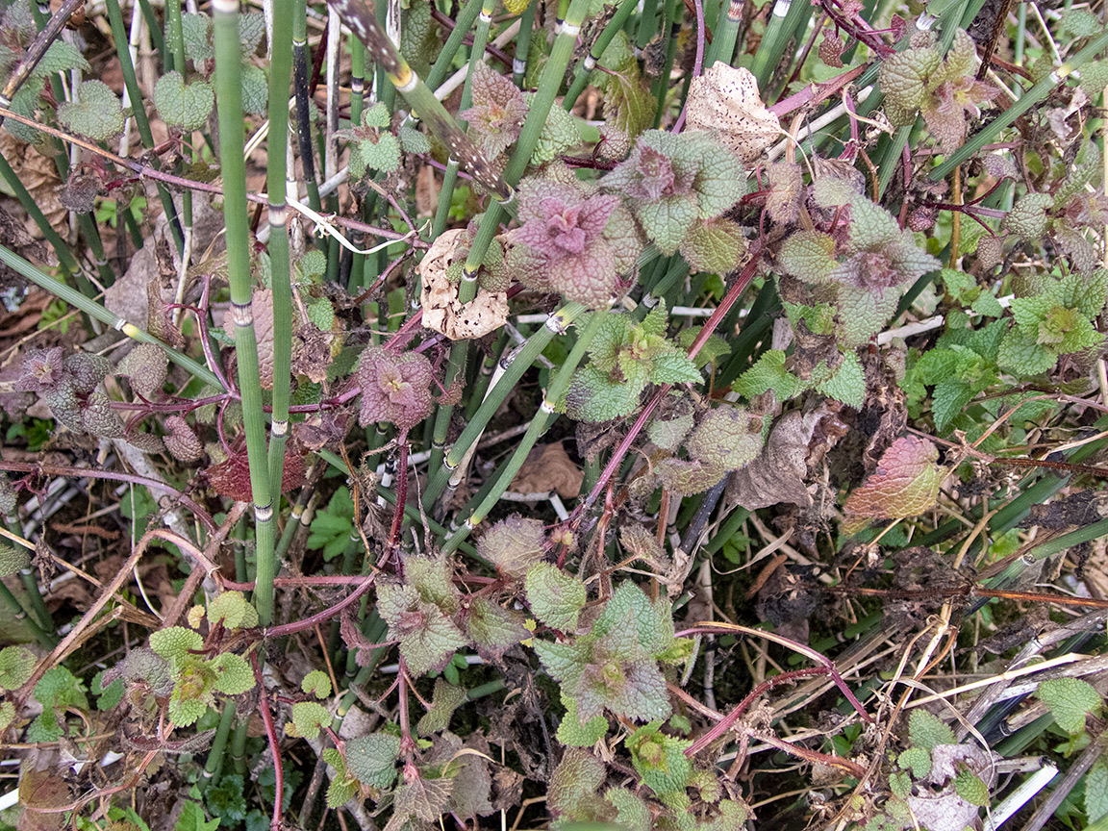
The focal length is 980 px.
gripper opening for the reddish plant stem at <664, 391> (millimetres) = 3
the broad green leaf at <554, 596> grip opening (millimetres) = 20
closest between the reddish plant stem at <664, 391> and the textured crinkled leaf at <624, 88> = reddish plant stem
